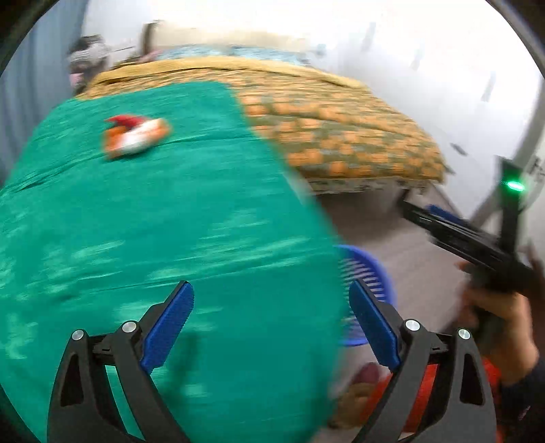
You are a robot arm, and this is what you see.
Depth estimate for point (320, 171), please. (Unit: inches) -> about 21.6 inches
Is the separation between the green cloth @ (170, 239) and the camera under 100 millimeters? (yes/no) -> no
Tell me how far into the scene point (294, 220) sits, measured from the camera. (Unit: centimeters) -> about 22.4 centimeters
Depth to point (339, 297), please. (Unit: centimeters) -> about 17.7 centimeters
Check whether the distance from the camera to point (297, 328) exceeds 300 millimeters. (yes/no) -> no
